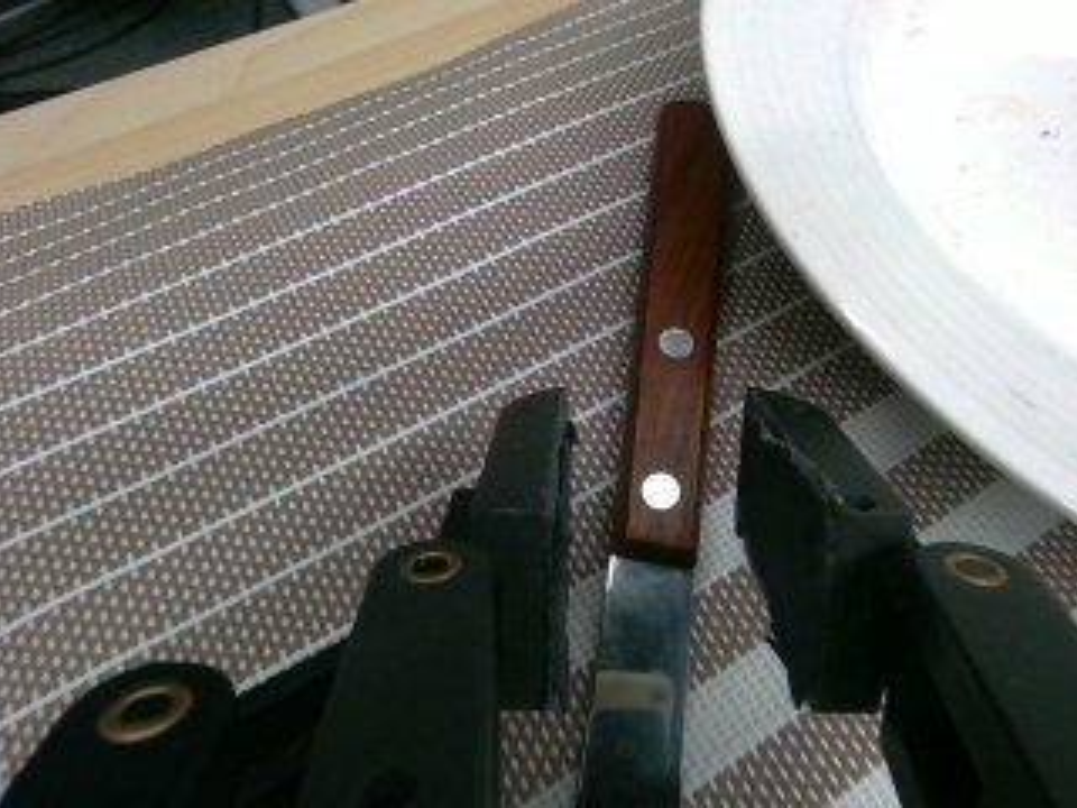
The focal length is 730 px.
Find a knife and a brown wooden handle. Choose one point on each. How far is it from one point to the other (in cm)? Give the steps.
Knife: pixel (637, 675), depth ≈ 10.4 cm
Brown wooden handle: pixel (674, 348), depth ≈ 10.9 cm
Difference across the image ≈ 4.7 cm
Depth difference = 10.9 − 10.4 = 0.5 cm
Total distance = √(difference across the image² + depth difference²) = √(4.7² + 0.5²) = 4.7 cm
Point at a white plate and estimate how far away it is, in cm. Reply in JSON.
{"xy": [1021, 159], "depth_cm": 15.1}
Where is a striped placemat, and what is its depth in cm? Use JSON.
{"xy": [244, 331], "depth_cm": 13.3}
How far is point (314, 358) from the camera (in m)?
0.13
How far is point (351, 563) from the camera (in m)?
0.12
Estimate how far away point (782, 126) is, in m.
0.12
